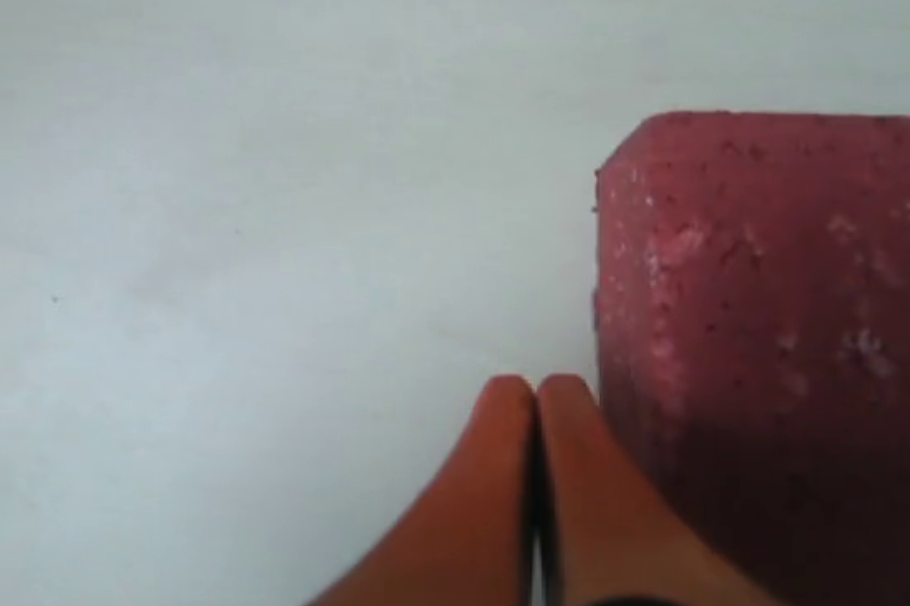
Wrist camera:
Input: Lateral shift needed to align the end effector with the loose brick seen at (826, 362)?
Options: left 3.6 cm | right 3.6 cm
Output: right 3.6 cm
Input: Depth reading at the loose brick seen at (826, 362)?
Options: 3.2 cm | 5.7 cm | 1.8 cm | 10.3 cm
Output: 10.3 cm
